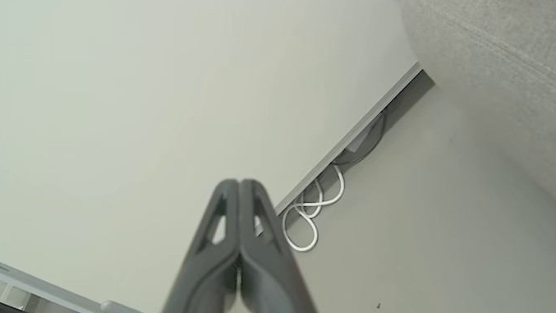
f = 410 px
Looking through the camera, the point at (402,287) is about 636mm away.
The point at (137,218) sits 837mm from the camera.
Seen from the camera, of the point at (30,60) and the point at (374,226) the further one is the point at (374,226).
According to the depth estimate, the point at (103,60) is 663mm from the camera.
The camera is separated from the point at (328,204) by 879mm.
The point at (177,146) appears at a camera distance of 771mm.
